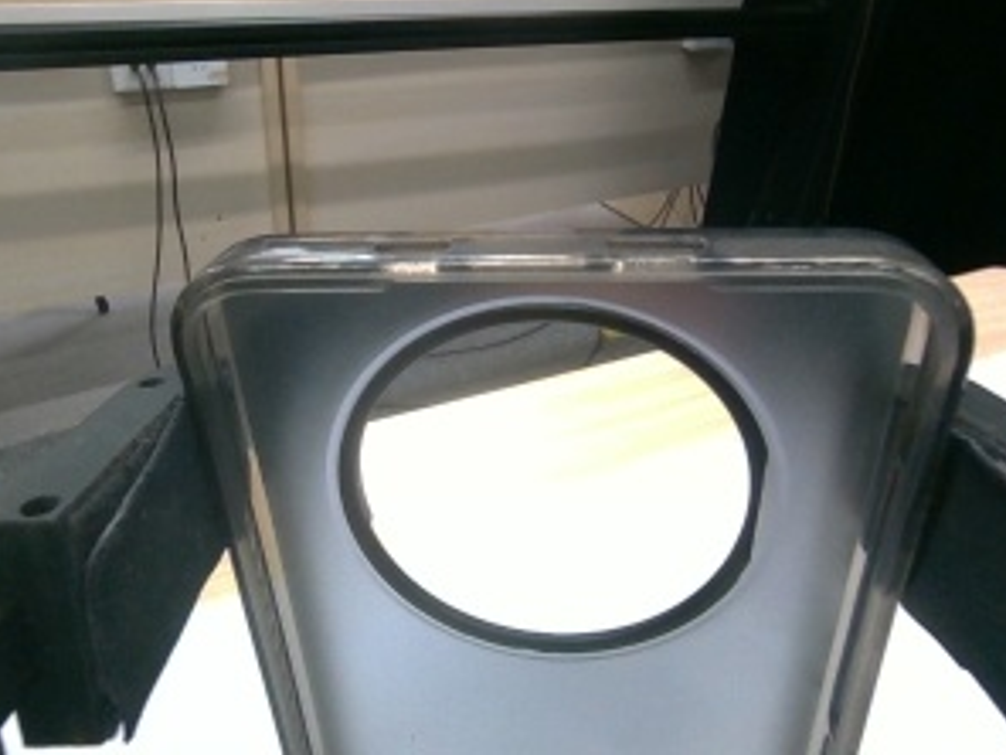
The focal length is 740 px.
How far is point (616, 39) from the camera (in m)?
1.095
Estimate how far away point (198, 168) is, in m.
1.270
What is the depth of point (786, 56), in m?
1.249
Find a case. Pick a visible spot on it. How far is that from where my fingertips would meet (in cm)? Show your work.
Where the fingertips would meet: pixel (529, 395), depth ~ 11.4 cm
Case: pixel (813, 321), depth ~ 7.1 cm
Ahead = object depth - fingertip depth = 7.1 - 11.4 = -4.3 cm
Right of the fingertips ~ 2.4 cm
Down from the fingertips ~ -1.0 cm
Straight-line distance = sqrt(ahead**2 + right**2 + down**2) = sqrt((-4.3)**2 + 2.4**2 + (-1.0)**2) = 5.0 cm
